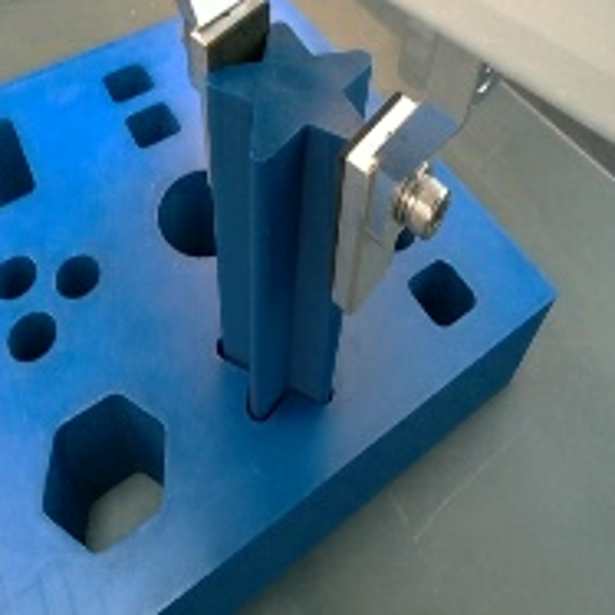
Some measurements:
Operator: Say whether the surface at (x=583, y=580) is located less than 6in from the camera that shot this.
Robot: no
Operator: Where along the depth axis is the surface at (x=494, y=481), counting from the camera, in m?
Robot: 0.231m
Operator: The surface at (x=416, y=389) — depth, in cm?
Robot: 19.3cm
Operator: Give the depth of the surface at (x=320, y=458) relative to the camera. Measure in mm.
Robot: 176mm
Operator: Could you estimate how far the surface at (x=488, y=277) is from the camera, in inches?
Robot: 8.7in
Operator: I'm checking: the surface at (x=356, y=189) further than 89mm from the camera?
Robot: yes
